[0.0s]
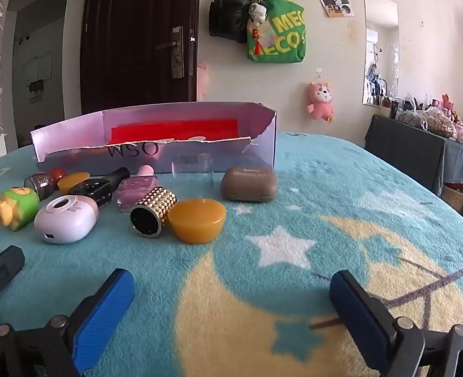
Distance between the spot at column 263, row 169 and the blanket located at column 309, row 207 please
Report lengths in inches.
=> 2.2 in
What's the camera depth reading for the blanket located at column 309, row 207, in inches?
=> 7.3 in
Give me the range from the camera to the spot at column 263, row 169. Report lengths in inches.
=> 8.4 in
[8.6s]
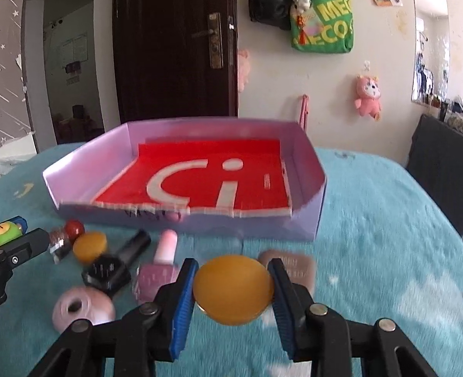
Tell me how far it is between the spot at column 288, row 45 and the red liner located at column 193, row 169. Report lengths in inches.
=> 42.2 in
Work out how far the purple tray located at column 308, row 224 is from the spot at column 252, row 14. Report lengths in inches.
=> 47.4 in
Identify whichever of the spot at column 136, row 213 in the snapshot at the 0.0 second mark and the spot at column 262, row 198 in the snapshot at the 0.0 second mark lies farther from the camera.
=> the spot at column 262, row 198 in the snapshot at the 0.0 second mark
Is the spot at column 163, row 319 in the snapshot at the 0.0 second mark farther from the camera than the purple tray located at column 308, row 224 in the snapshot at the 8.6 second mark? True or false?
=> false
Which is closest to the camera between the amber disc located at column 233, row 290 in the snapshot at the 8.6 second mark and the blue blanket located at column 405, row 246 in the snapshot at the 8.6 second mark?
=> the amber disc
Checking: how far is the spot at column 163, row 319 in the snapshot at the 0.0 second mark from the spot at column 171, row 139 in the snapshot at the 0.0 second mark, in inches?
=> 14.5 in
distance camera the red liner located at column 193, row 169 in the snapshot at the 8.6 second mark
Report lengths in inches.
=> 14.2 in
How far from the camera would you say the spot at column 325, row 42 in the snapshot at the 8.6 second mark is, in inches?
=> 35.5 in
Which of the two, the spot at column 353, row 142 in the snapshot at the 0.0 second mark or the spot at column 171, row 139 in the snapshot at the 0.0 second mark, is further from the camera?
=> the spot at column 353, row 142 in the snapshot at the 0.0 second mark
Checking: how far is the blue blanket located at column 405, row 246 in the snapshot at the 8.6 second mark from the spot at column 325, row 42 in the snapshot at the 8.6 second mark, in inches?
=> 42.1 in
